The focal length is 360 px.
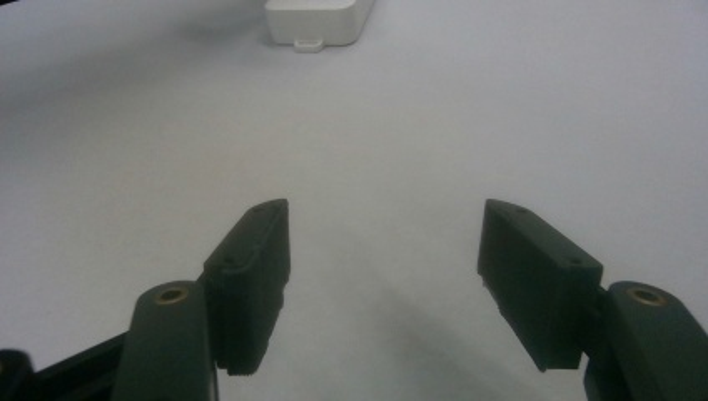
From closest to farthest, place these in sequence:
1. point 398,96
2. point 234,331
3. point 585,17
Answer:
point 234,331
point 398,96
point 585,17

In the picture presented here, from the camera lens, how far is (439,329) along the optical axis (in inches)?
5.41

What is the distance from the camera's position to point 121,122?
0.773 feet

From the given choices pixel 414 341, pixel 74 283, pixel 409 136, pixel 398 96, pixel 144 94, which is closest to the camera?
pixel 414 341

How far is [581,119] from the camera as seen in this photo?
8.05 inches

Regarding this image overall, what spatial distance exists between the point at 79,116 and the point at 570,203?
30.2 cm

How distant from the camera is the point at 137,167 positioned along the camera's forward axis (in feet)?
0.68

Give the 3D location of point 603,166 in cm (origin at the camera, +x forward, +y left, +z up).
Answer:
(18.2, -12.6, 1.7)

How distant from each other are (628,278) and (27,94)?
38.6 cm

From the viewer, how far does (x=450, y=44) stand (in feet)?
0.86

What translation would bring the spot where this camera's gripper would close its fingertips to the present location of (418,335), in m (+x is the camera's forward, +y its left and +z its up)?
(0.024, -0.016, -0.044)

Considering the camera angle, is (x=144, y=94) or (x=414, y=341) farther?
(x=144, y=94)

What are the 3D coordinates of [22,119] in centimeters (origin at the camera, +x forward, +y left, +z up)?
(24.6, 22.6, 5.5)

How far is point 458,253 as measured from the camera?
0.517 feet

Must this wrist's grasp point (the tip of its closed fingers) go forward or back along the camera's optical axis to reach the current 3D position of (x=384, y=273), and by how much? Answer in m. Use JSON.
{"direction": "forward", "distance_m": 0.042}

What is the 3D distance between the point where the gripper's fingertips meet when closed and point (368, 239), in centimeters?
5.4

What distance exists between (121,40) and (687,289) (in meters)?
0.41

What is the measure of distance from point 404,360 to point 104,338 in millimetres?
119

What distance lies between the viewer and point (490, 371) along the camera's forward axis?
0.417ft

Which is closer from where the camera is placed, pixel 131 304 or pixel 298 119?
pixel 131 304

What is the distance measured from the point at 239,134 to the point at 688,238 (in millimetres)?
228

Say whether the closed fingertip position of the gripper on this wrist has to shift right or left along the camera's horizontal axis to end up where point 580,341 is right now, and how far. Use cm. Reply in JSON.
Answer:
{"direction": "right", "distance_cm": 3.6}

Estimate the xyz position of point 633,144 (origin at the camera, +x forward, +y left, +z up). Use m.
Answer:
(0.190, -0.148, 0.029)

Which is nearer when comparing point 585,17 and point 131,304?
point 131,304

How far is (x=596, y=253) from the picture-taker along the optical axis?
15.2cm

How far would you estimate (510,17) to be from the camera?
28.1 cm

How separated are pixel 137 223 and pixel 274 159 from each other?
7.6 cm
